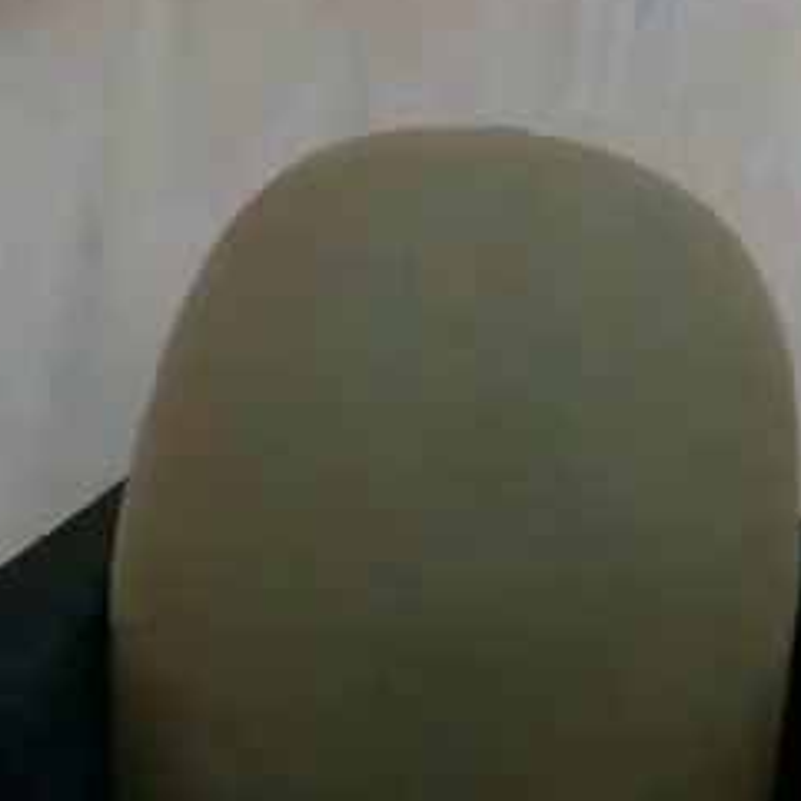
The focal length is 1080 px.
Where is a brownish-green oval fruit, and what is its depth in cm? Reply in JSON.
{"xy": [453, 613], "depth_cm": 6.9}
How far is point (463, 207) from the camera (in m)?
0.08
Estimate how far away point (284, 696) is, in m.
0.07
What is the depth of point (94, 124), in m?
0.14
